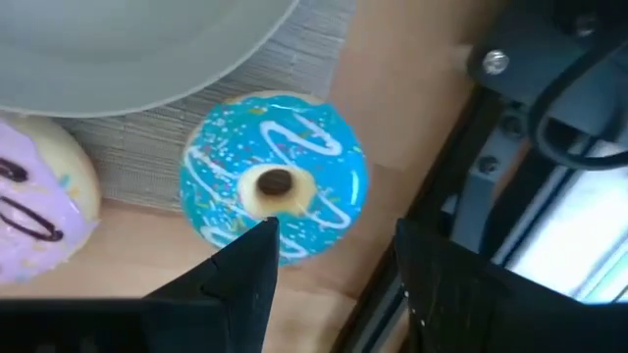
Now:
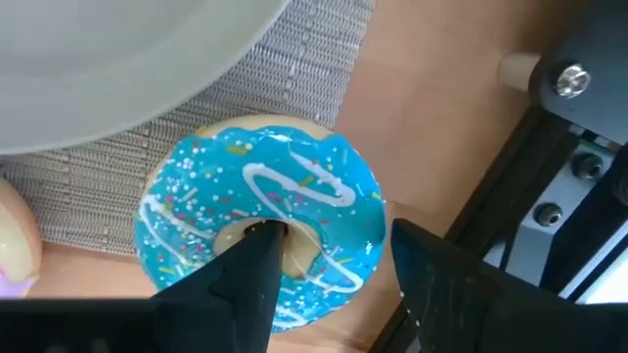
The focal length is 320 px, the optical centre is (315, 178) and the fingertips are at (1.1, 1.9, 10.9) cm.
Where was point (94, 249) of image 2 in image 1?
[141, 204]
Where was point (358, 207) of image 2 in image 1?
[343, 156]
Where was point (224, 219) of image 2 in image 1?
[246, 163]
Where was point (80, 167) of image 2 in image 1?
[133, 135]
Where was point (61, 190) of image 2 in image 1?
[117, 154]
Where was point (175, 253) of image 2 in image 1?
[210, 191]
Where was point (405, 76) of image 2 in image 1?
[379, 62]
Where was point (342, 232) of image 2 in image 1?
[332, 175]
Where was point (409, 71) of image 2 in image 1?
[382, 57]
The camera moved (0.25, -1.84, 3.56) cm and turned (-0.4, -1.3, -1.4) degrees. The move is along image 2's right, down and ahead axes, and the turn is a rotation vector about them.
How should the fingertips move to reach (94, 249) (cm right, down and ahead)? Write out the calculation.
Match in image 1: (141, 204)
Lens distortion: small
With the camera's turn undone = (141, 204) rotated by (0.4, 1.3, 1.4) degrees = (150, 197)
Shift in x = 150 - 94 = 56 px
Pixels from centre = 150 - 315 = -165 px
Depth = (focal length * move right - pixels from centre * move ahead) / shift = (320 * 0.25 - (-165) * 3.56) / 56 = (80 - (-587.4)) / 56 = 667.4 / 56 = 11.9 cm
Right of the camera = (x - centre x) * depth / focal length = (94 - 315) * 11.9 / 320 = -8.2 cm
Down from the camera = (y - centre y) * depth / focal length = (249 - 178) * 11.9 / 320 = 2.6 cm
Offset = (right, down, depth) - fingertips = (-8.2, 2.6, 11.9) - (1.1, 1.9, 10.9) = (-9.3, 0.7, 1.0) cm
Between the fingers? no
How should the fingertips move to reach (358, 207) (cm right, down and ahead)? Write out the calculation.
Match in image 1: (343, 156)
Lens distortion: small
With the camera's turn undone = (343, 156) rotated by (0.4, 1.3, 1.4) degrees = (351, 154)
Shift in y = 154 - 207 = -53 px
Pixels from centre = 154 - 178 = -24 px
Depth = (focal length * move down - pixels from centre * move ahead) / shift = (320 * (-1.84) - (-24) * 3.56) / (-53) = (-588.8 - (-85.44)) / (-53) = -503.36 / (-53) = 9.5 cm
Right of the camera = (x - centre x) * depth / focal length = (358 - 315) * 9.5 / 320 = 1.3 cm
Down from the camera = (y - centre y) * depth / focal length = (207 - 178) * 9.5 / 320 = 0.9 cm
Offset = (right, down, depth) - fingertips = (1.3, 0.9, 9.5) - (1.1, 1.9, 10.9) = (0.2, -1.0, -1.4) cm
Between the fingers? maybe
